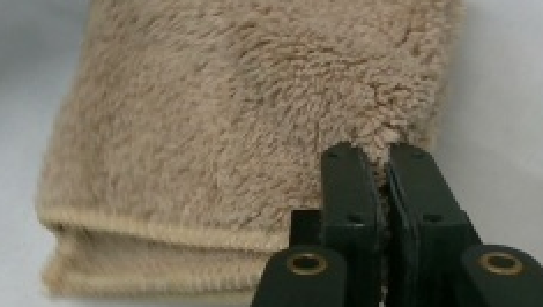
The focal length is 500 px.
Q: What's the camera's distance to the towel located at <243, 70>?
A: 13.8 centimeters.
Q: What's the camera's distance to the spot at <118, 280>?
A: 12.9 centimeters.
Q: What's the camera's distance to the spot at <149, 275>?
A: 12.4 centimeters.
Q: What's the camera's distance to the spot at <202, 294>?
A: 12.2 centimeters.
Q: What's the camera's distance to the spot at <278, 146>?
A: 12.2 centimeters.
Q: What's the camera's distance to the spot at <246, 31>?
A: 14.5 centimeters.
